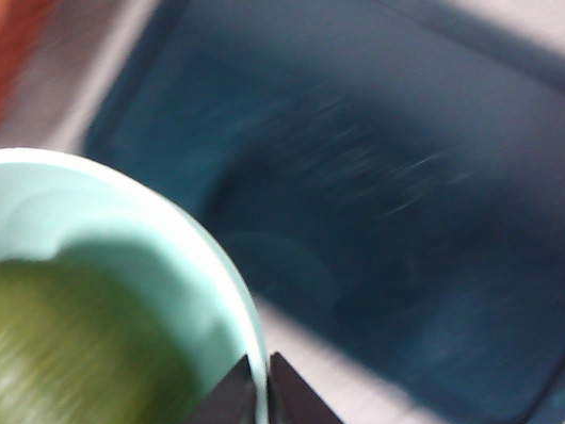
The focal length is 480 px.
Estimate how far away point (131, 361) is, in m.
0.130
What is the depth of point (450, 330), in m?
0.217
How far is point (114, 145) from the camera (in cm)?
25.5
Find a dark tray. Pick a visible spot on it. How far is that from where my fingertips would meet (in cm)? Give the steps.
Where the fingertips would meet: pixel (264, 369), depth ≈ 12.3 cm
Dark tray: pixel (383, 157), depth ≈ 22.5 cm
Ahead = object depth - fingertip depth = 22.5 - 12.3 = 10.2 cm
Right of the fingertips ≈ 5.7 cm
Down from the fingertips ≈ -7.5 cm
Total distance = √(ahead² + right² + down²) = √(10.2² + 5.7² + (-7.5)²) = 13.9 cm
